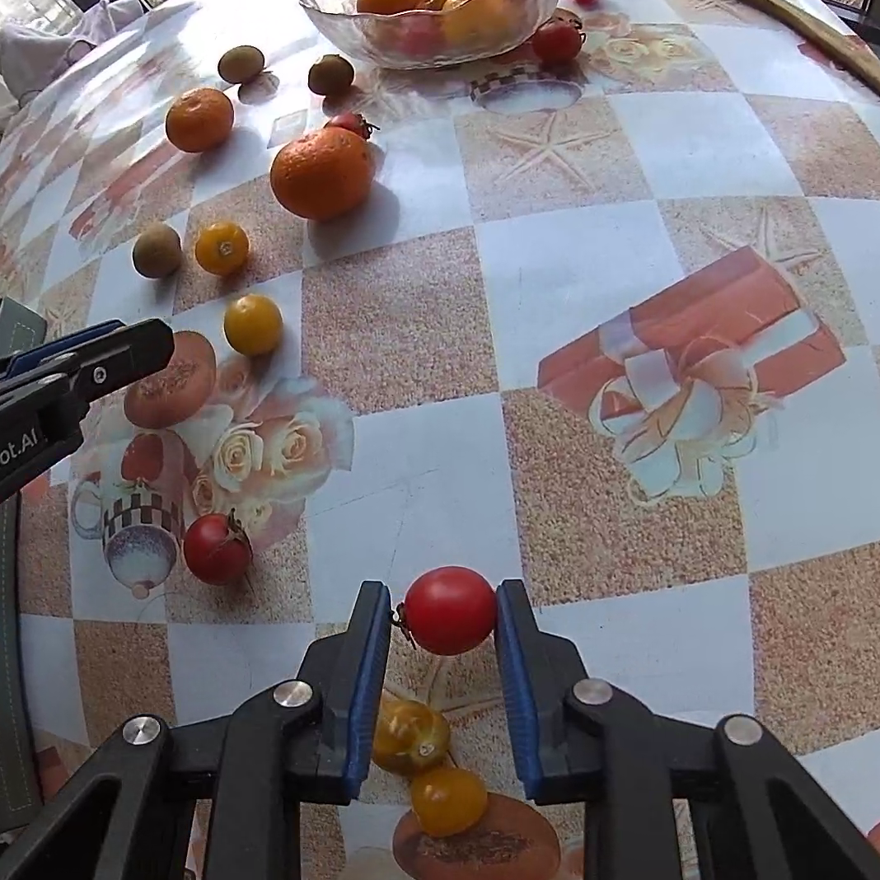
Q: Would it be a mistake to say the brown fruit located at (156, 255) is farther from the camera than the red tomato located at (449, 612)?
A: no
Q: If they were matching objects, which would take up fewer pixels in this wrist-camera shot, the red tomato located at (449, 612) or the brown fruit located at (156, 255)?
A: the brown fruit
Q: From the camera's view, the space between the red tomato located at (449, 612) and the yellow tomato located at (252, 322) lies on which side of the yellow tomato located at (252, 322), left or right?
A: right
Q: If the red tomato located at (449, 612) is to end up where the yellow tomato located at (252, 322) is now, must it go right or left in the camera view?
A: left
